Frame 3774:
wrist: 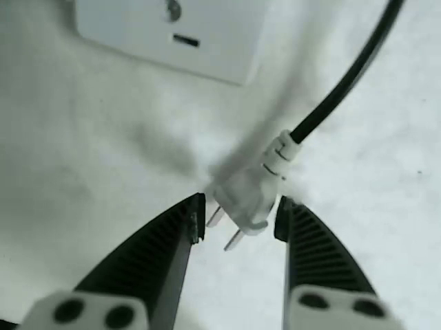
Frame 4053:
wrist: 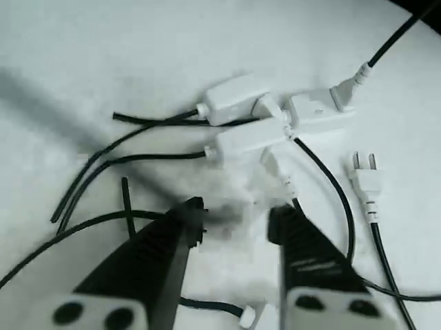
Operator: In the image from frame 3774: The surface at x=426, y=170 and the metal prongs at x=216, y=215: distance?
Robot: My estimate is 8.4 cm.
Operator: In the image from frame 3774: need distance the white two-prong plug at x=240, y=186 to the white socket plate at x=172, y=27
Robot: It comes to 6.0 cm.
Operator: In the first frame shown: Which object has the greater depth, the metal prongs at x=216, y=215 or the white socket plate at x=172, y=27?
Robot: The metal prongs is farther.
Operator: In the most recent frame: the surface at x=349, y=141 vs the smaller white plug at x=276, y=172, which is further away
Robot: That would be the surface at x=349, y=141.
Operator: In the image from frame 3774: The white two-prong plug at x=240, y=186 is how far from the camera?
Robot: About 11.5 cm.
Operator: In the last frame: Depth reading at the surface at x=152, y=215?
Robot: It's about 20.5 cm away.
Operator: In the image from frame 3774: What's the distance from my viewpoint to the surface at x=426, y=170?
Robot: Approximately 11.8 cm.
